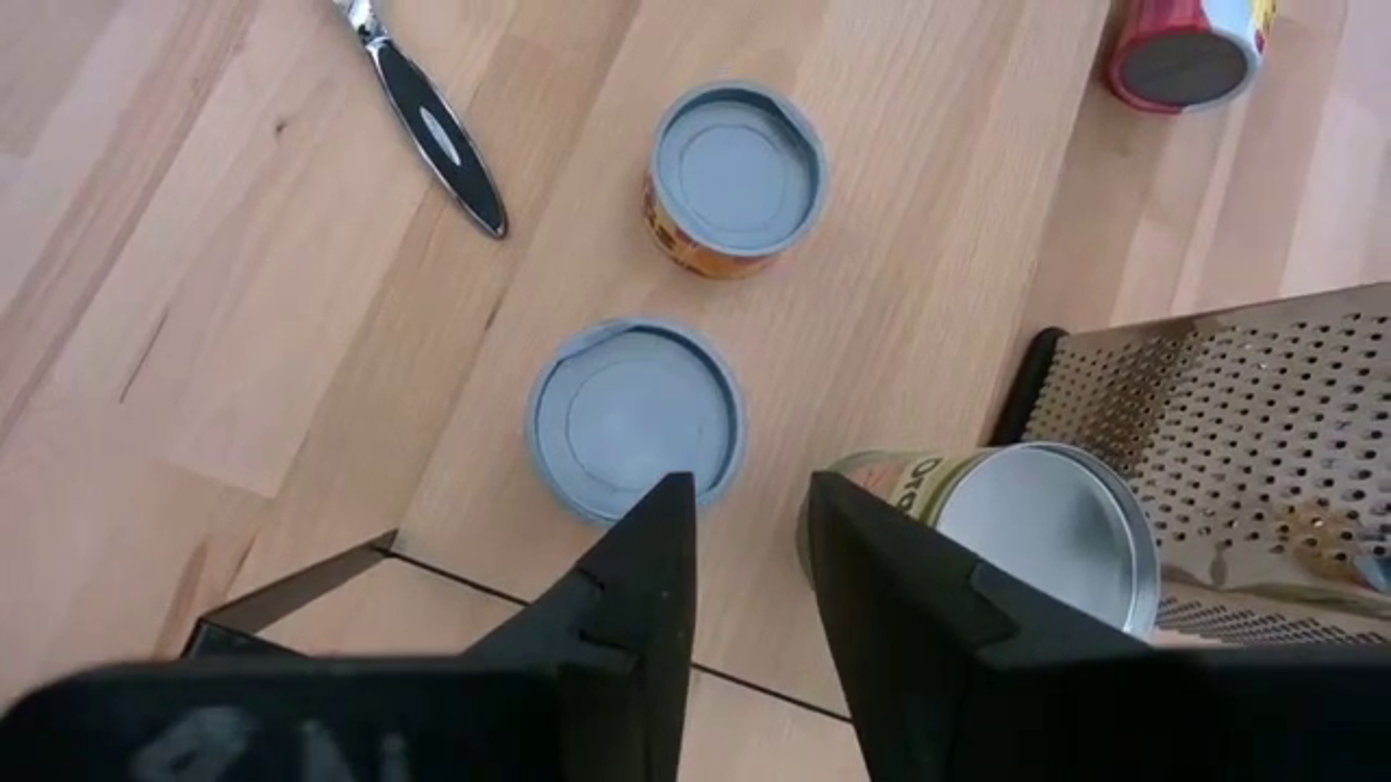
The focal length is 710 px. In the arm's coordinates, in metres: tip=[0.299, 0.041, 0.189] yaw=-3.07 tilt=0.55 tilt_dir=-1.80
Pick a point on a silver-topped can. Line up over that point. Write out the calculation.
Silver-topped can: at (1044, 522)
Where the gripper would land: (635, 508)
Gap right in the picture ≈ 0.094 m
Gap up in the picture ≈ -0.004 m
Picture right, in the arm's axes = (cos(yaw), sin(yaw)) = (cos(-3.07), sin(-3.07)) = (-0.997, -0.072)
Picture up, in the arm's axes = (-sin(yaw), cos(yaw)) = (0.072, -0.997)
Move = gap right × picture right + gap up × picture up = 0.094 × (-0.997, -0.072) + (-0.004) × (0.072, -0.997) = (-0.094, -0.003) m
New position = tip + move = (0.299, 0.041) + (-0.094, -0.003) = (0.205, 0.038) m
Distance to move = √((-0.094)² + (-0.003)²) = 0.094 m
Lined up already (within 0.02 m)? 0.094 ≥ 0.02, so no
